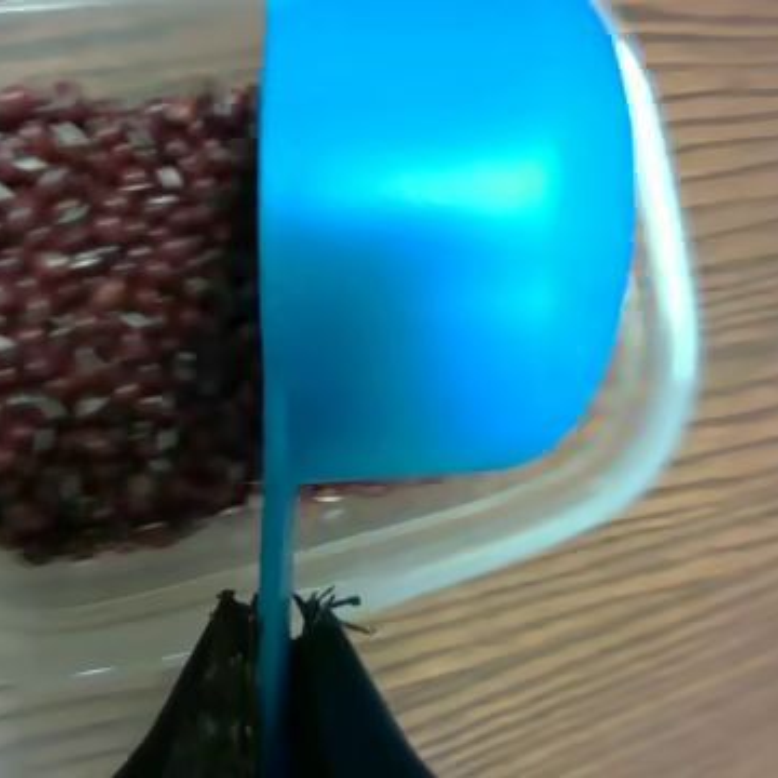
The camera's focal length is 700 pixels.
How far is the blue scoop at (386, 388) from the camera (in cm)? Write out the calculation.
Physical size ~ 4.7 cm
Edges: (265, 388), (598, 389)
Apparent size = sqrt((598 - 265)**2 + (389 - 388)**2) = 333 px
Distance from the camera = focal length * physical size / apparent size = 700 * 4.7 / 333 = 9.9 cm
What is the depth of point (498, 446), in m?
0.101
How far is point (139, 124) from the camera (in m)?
0.142
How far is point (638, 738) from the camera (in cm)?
21.5
